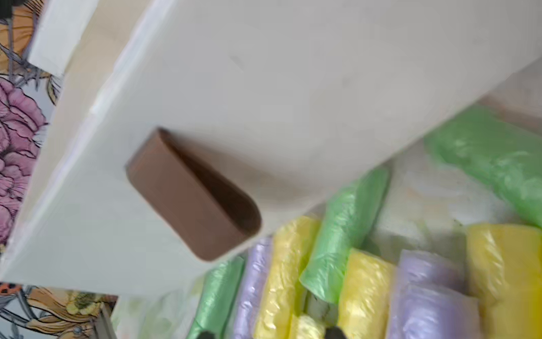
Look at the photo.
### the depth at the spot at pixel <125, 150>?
9.3cm.

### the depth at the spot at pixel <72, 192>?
10.7cm.

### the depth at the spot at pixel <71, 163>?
9.8cm.

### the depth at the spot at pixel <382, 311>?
22.5cm.

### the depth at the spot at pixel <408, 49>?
7.1cm.

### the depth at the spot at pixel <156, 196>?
8.8cm.

